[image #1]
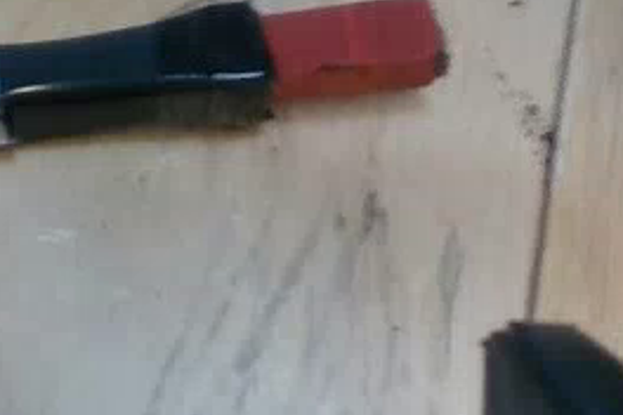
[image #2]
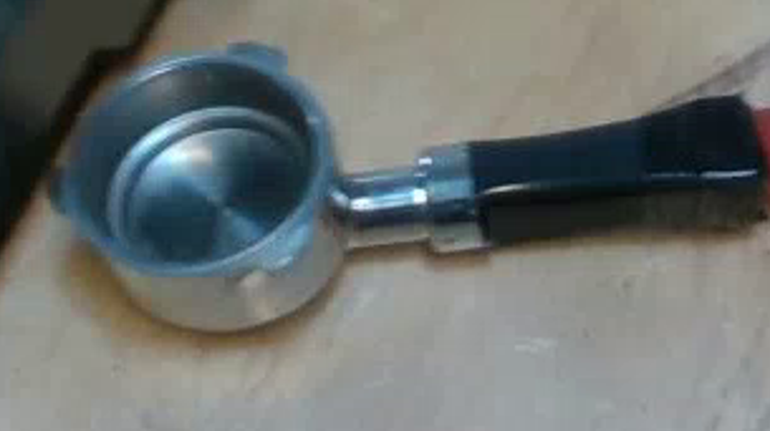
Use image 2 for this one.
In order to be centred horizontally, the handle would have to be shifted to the left.
